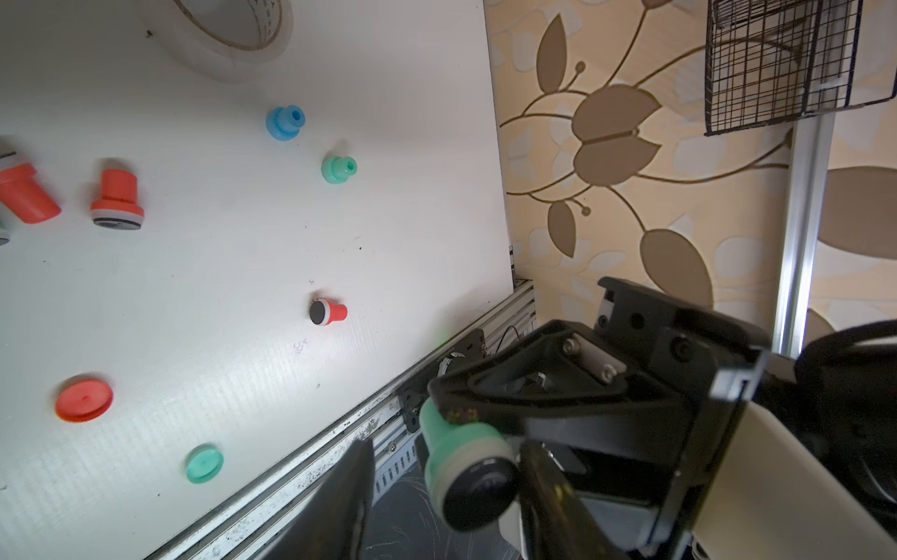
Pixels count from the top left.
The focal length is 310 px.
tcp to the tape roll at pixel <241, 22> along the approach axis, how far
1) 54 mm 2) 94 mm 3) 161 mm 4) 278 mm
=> 4)
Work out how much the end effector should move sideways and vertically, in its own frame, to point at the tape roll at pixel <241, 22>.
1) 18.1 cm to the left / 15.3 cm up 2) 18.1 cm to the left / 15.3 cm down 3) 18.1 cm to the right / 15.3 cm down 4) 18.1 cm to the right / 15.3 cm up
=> 1)
